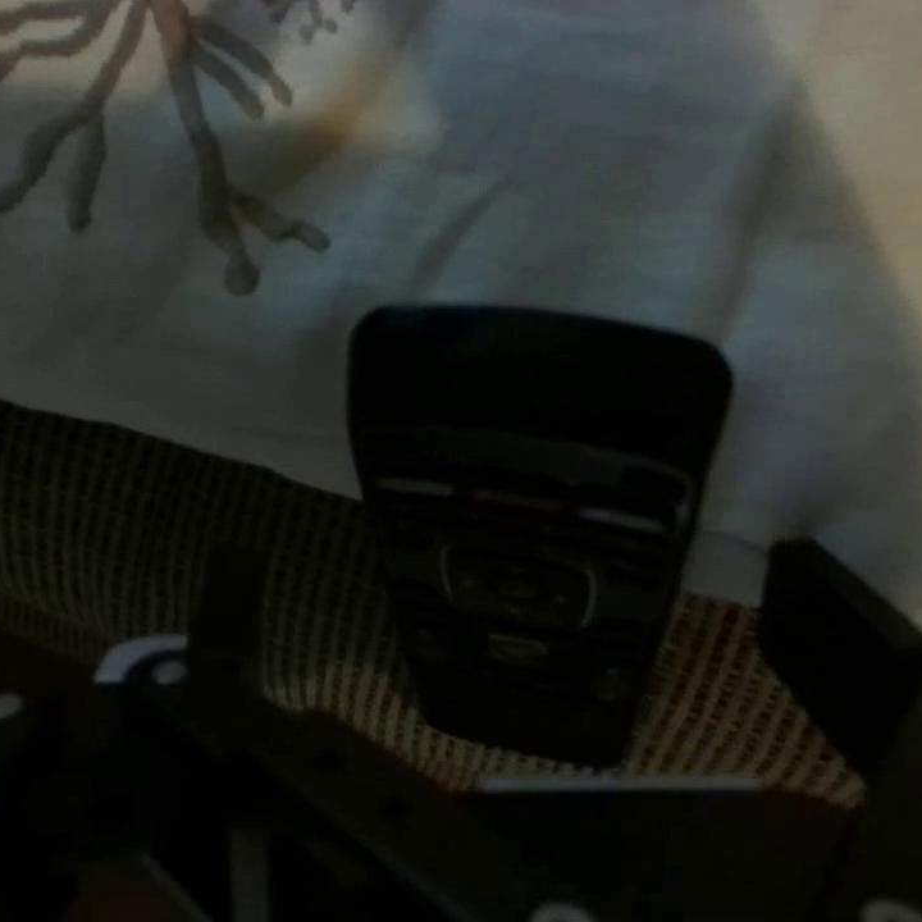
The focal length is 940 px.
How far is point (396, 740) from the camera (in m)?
0.274
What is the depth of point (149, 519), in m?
0.255
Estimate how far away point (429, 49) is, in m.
0.155
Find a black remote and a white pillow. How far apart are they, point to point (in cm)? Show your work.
Black remote: at (535, 418), depth ≈ 13.1 cm
White pillow: at (803, 181), depth ≈ 15.1 cm
Offset across the image ≈ 6.1 cm
Depth offset = 15.1 − 13.1 = 2.0 cm
Straight-line distance = √(offset across the image² + depth offset²) = √(6.1² + 2.0²) = 6.4 cm
